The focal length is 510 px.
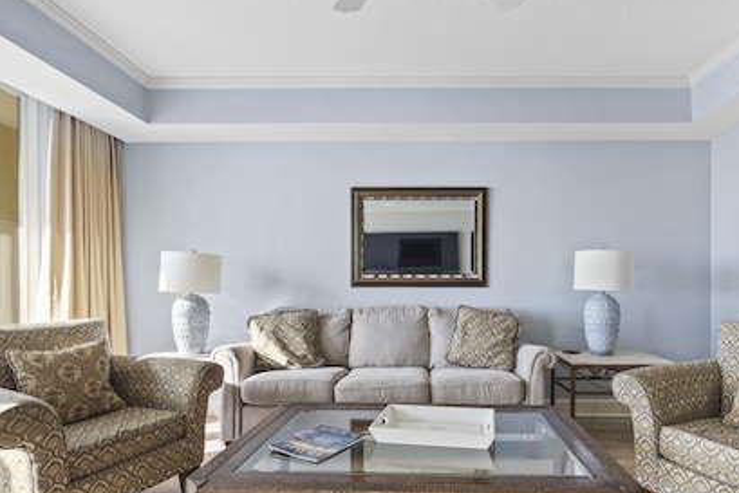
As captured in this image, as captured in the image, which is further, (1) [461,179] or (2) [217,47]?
(1) [461,179]

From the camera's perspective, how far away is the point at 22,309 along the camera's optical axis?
11.4 feet

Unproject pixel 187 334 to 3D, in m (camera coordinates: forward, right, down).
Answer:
(3.64, -1.22, 0.62)

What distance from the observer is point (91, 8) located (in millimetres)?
2894

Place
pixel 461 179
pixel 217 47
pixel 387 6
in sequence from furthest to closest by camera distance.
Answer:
pixel 461 179, pixel 217 47, pixel 387 6

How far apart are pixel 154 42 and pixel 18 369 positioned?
6.38 ft

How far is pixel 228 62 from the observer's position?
346cm

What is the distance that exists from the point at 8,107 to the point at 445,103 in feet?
8.91

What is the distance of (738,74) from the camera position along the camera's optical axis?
2.82 meters

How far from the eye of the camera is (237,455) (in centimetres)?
157

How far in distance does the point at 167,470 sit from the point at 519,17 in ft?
9.13

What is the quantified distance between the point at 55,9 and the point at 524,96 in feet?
8.77

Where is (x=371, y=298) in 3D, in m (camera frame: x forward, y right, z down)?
(3.91, 0.03, 0.41)

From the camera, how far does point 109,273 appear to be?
4.00 meters

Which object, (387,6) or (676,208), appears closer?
(387,6)

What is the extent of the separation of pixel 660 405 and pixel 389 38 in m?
2.38

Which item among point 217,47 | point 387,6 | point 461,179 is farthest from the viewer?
point 461,179

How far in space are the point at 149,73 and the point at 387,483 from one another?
130 inches

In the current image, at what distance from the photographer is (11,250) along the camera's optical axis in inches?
137

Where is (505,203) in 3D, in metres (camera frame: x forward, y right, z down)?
(3.81, 1.04, -0.32)

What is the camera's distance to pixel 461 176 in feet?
12.7

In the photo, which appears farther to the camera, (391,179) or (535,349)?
(391,179)

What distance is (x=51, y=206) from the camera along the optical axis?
3594mm
